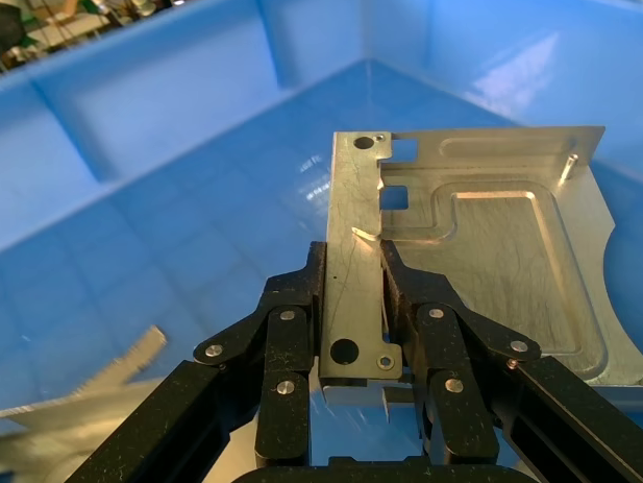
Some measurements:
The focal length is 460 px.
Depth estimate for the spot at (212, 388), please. approximately 9.9 centimetres
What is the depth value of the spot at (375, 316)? approximately 14.3 centimetres
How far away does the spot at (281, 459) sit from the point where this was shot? approximately 8.0 centimetres
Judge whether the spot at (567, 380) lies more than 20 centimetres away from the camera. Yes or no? no
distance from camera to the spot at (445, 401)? approximately 9.0 centimetres
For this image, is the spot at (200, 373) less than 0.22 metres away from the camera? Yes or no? yes
